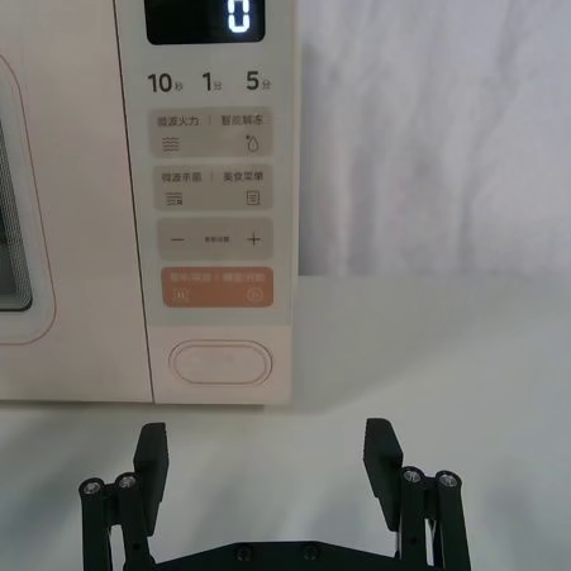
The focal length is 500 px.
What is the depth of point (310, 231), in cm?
57.3
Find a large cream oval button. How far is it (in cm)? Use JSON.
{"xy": [201, 362], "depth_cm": 28.1}
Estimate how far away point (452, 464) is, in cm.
26.4
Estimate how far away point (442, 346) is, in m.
0.375
